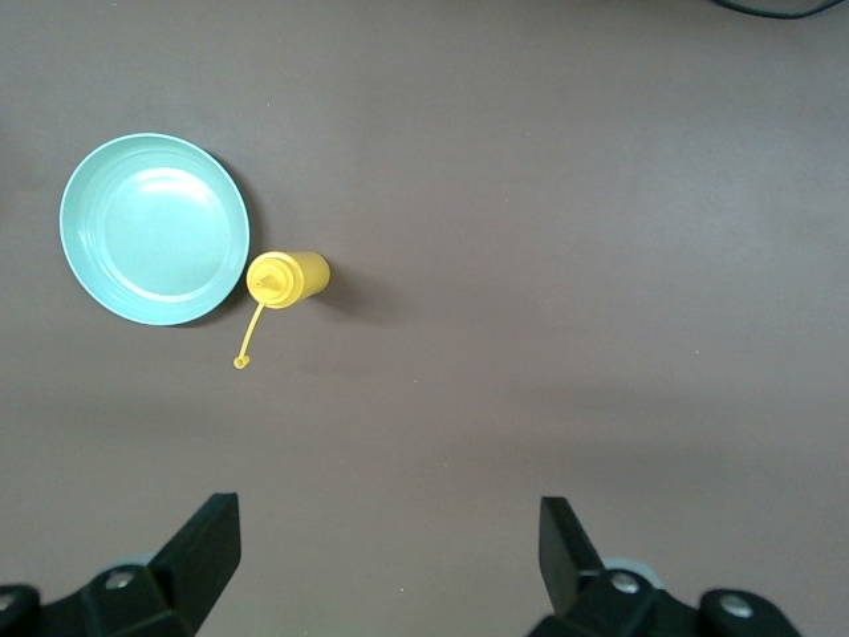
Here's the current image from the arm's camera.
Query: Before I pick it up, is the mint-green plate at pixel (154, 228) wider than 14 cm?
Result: Yep
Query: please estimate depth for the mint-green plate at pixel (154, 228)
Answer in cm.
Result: 55.2 cm
